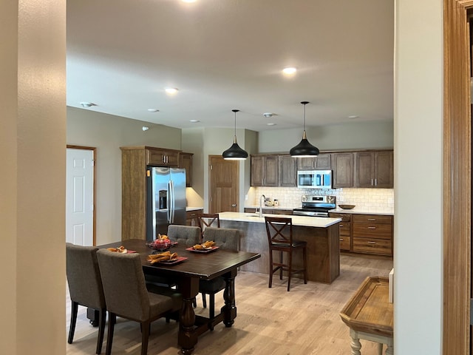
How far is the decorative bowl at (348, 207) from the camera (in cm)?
752.0
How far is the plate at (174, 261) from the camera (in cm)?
318.9
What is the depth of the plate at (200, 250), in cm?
372.1
